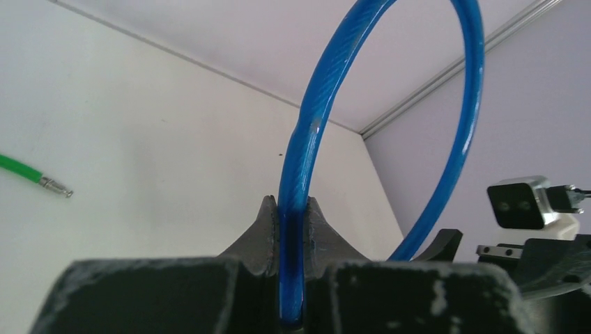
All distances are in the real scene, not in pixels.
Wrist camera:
(1) how far away is the spot at (418,181) from the spot at (142,110)
Use a full sentence.
Solution: The actual distance between the spot at (142,110) and the spot at (418,181) is close to 74.5 cm.
(2) how far away is the spot at (163,147) from the spot at (126,195)
Use a full sentence.
Solution: The actual distance between the spot at (126,195) and the spot at (163,147) is close to 10.4 cm.
(3) how far away is the spot at (173,97) from the spot at (442,288)
Use a full sentence.
Solution: The actual distance between the spot at (442,288) and the spot at (173,97) is close to 56.9 cm.
(4) depth from camera for the spot at (142,110)
Use a full sentence.
Solution: The z-distance from the camera to the spot at (142,110) is 47.2 cm.
(5) From the camera's point of view, is the spot at (550,271) more than 38 cm away? Answer yes or no.
Solution: no
(6) Camera-to-spot at (173,97) range? Use a full sentence.
Solution: The z-distance from the camera to the spot at (173,97) is 53.1 cm.
(7) Find the depth of the spot at (442,288). Use a full sentence.
Solution: The spot at (442,288) lies at roughly 3.3 cm from the camera.
